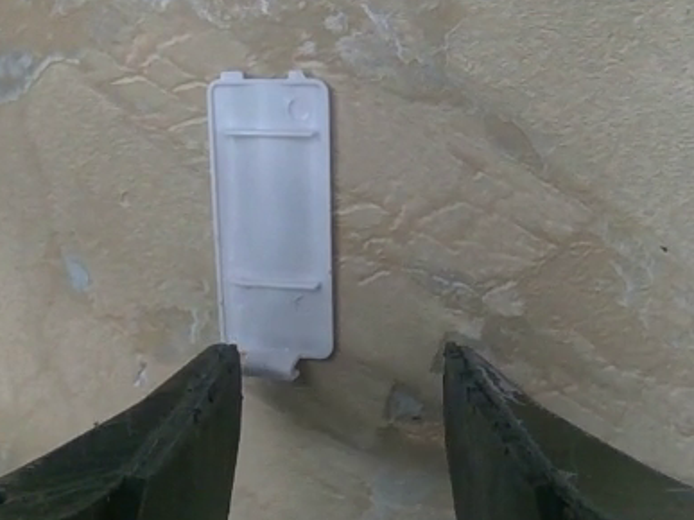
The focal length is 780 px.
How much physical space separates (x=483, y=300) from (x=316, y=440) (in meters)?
0.05

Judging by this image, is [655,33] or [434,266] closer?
[655,33]

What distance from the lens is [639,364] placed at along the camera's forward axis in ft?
0.48

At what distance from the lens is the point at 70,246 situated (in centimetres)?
16.7

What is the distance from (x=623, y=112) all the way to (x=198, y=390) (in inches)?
3.35

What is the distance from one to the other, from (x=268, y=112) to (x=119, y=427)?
0.07 m

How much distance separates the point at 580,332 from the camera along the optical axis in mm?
147

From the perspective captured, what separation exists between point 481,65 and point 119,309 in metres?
0.09

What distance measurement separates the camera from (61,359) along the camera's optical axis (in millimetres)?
176

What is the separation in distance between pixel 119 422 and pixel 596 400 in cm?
9.1

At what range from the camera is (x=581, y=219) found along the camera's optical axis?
0.463ft

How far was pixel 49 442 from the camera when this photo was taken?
18.3cm

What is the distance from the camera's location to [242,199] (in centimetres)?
15.5

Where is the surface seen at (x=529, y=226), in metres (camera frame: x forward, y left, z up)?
(0.143, -0.034, 0.006)

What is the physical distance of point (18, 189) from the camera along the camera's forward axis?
16.6 centimetres

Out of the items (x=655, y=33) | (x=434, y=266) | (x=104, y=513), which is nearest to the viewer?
(x=104, y=513)

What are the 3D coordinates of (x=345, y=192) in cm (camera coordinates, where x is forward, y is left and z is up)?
(15.0, 0.0, 1.3)

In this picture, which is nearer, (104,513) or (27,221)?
(104,513)

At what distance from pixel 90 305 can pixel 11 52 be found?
2.18 inches

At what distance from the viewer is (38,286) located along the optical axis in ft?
0.56

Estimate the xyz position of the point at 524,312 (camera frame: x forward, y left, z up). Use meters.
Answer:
(0.148, -0.034, -0.010)

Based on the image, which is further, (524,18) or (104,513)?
(524,18)

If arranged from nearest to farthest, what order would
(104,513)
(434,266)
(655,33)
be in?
(104,513) → (655,33) → (434,266)
